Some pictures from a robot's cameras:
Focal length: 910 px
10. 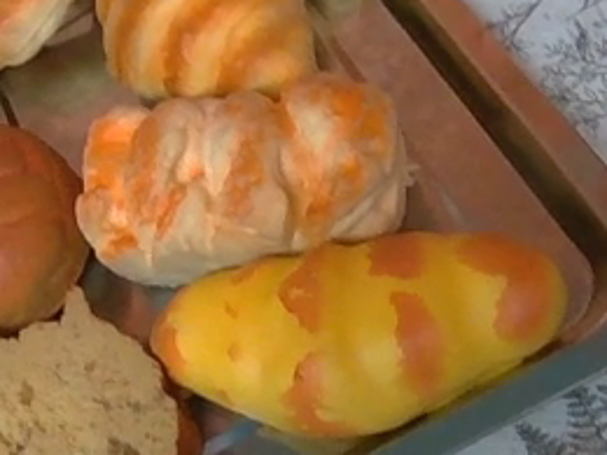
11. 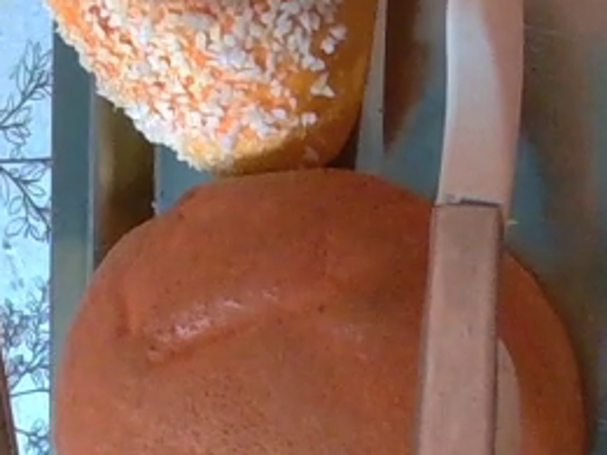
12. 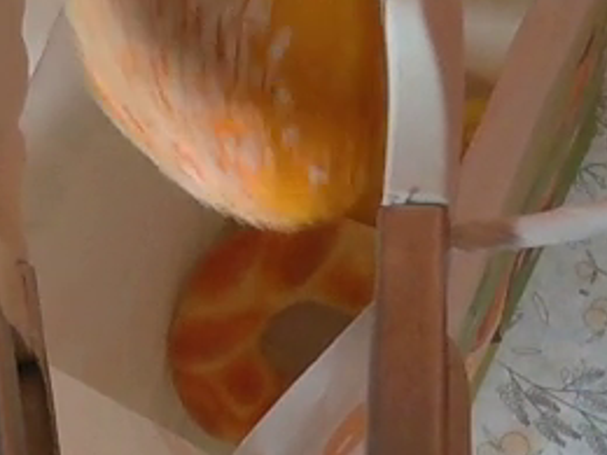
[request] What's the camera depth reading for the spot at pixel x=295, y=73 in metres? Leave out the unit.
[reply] 0.136
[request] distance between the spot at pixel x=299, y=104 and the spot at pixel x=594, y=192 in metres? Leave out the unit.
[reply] 0.283
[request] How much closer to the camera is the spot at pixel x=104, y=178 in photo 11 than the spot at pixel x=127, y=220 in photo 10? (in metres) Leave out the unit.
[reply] 0.111
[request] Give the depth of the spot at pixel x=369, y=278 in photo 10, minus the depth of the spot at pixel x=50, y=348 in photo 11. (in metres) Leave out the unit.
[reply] 0.056
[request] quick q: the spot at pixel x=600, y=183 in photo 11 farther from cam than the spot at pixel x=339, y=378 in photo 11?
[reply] yes
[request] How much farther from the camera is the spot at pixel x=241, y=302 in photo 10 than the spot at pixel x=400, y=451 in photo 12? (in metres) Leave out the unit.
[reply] 0.192
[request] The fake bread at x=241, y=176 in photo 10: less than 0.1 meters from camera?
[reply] no
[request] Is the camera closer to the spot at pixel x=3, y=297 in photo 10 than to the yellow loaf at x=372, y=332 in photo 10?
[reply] no
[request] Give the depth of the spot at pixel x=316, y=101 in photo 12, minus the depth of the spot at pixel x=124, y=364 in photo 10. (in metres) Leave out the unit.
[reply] -0.150
